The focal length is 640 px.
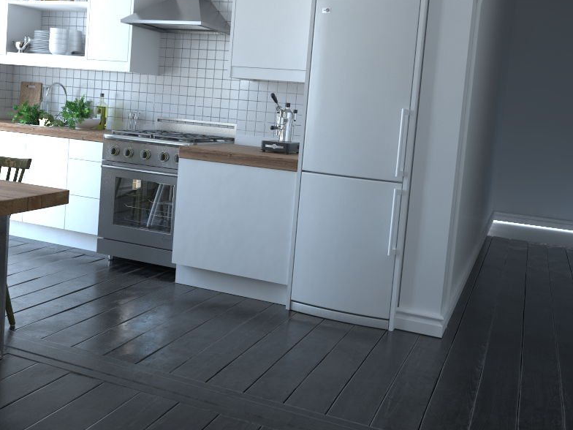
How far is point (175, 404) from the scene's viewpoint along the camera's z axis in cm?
253

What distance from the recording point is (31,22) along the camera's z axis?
5.10m

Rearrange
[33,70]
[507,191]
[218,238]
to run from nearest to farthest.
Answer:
[218,238]
[33,70]
[507,191]

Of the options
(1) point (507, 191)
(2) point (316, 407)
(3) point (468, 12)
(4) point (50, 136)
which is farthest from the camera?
(1) point (507, 191)

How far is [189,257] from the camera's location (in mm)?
4002

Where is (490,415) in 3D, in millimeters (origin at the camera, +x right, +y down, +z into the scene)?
(819, 801, 2699)

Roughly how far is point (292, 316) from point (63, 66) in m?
2.62

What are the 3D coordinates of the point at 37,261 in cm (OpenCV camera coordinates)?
(-168, 31, 434)

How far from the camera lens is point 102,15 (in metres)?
4.55

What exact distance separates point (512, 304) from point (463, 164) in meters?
1.25

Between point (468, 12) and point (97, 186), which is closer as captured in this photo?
point (468, 12)

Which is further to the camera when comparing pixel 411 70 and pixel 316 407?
pixel 411 70

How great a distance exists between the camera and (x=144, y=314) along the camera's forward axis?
3.50 meters

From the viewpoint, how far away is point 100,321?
3.33m

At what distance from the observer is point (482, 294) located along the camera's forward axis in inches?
178

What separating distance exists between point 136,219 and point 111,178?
333 mm

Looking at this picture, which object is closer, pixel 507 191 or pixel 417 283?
pixel 417 283

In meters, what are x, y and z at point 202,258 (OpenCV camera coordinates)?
(-0.51, 0.26, 3.97)

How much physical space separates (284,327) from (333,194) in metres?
0.77

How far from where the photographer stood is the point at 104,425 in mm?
2323

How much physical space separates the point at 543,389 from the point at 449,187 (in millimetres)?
1069

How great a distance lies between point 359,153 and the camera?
3507 millimetres

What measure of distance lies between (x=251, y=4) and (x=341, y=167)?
126 cm
